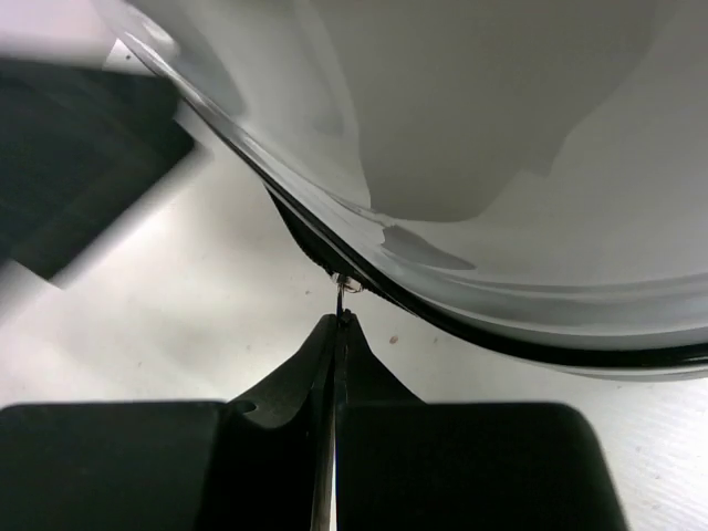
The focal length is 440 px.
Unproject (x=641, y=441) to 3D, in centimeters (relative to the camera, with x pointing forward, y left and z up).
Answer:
(17.6, -11.6, -7.1)

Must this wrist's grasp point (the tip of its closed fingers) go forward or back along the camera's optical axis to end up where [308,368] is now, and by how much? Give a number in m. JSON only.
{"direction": "back", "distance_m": 0.053}

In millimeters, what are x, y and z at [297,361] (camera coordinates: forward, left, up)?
(102, 14, -22)

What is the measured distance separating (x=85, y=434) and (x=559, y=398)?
0.203 meters

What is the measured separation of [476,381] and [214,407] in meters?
0.200

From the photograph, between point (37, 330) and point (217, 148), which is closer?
point (217, 148)

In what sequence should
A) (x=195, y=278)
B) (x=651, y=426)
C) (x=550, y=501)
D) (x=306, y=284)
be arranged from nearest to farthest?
(x=550, y=501) → (x=651, y=426) → (x=306, y=284) → (x=195, y=278)

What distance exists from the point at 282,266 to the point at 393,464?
27.7 centimetres

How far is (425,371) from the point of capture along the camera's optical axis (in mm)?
230

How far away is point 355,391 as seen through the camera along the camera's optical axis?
83 millimetres

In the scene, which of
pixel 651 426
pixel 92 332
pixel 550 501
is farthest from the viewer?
pixel 92 332

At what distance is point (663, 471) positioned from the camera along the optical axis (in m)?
0.170

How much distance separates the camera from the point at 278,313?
0.291 metres

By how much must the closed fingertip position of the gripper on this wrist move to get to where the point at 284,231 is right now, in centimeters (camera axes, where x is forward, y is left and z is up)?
(16.2, 4.5, 4.5)

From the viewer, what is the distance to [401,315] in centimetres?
24.7

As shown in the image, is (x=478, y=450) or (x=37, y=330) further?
(x=37, y=330)

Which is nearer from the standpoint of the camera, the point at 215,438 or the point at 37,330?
the point at 215,438

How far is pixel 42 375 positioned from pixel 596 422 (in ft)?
1.526

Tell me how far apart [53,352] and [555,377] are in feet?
1.453

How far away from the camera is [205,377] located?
1.005ft

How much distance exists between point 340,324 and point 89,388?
0.337 metres

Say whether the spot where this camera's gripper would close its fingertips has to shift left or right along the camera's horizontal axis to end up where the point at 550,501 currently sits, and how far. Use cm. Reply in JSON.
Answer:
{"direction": "right", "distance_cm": 1.8}

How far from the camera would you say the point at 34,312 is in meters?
0.459

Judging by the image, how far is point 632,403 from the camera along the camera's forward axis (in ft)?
0.596

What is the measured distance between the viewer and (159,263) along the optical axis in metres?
0.373

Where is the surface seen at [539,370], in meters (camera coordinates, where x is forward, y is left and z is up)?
(0.203, -0.085, -0.047)

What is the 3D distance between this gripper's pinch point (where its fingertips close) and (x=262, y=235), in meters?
0.188
